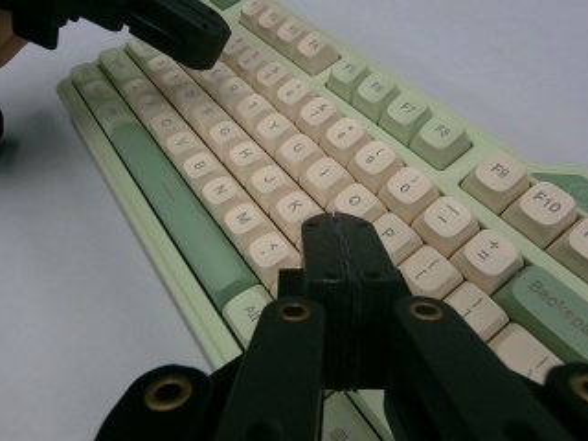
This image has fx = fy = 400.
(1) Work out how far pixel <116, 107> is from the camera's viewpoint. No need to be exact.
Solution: Approximately 213 mm
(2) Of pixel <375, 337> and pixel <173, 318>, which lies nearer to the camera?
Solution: Pixel <375, 337>
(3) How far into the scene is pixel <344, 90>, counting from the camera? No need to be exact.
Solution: Approximately 189 mm
